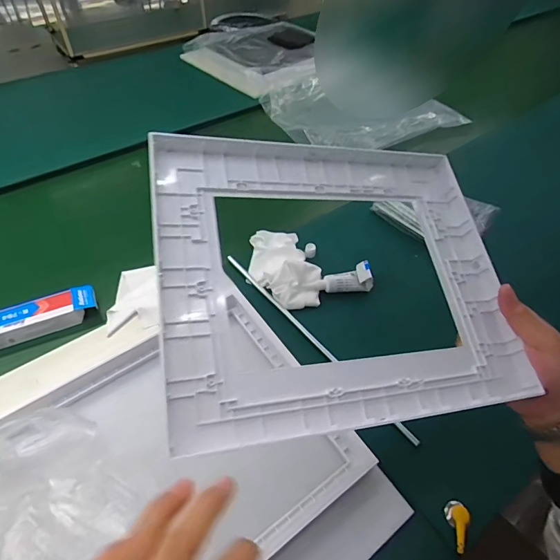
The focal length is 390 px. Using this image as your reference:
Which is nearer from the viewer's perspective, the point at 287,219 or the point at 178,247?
the point at 178,247

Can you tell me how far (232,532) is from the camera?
39.4 cm

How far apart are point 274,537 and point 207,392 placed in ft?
0.66

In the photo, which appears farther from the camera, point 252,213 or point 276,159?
point 252,213

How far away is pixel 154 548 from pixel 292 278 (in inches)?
15.60

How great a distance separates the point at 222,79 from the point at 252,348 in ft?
2.52

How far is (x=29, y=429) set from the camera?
380mm

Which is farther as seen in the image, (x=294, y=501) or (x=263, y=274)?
(x=263, y=274)

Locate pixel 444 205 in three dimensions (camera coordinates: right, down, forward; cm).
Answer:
(17.3, -7.8, 41.2)

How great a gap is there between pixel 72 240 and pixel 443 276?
2.415ft

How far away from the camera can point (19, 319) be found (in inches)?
19.94

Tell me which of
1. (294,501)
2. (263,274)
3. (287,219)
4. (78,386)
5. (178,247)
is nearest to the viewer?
(178,247)

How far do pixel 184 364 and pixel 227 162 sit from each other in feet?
0.60

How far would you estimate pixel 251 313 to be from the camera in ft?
1.67

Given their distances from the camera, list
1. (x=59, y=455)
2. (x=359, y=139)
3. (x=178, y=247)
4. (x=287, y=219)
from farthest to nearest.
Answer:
1. (x=359, y=139)
2. (x=287, y=219)
3. (x=59, y=455)
4. (x=178, y=247)

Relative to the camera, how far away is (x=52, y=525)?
0.29m

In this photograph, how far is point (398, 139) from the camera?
0.81m

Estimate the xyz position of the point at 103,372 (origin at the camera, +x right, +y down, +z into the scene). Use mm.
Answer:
(-212, 111, 471)

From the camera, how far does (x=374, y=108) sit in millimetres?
1577

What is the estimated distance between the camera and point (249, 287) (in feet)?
1.86

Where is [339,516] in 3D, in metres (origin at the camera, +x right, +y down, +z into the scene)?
(0.062, 0.247, 0.409)

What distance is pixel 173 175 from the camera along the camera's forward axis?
33.2 centimetres

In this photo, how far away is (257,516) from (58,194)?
69.2cm
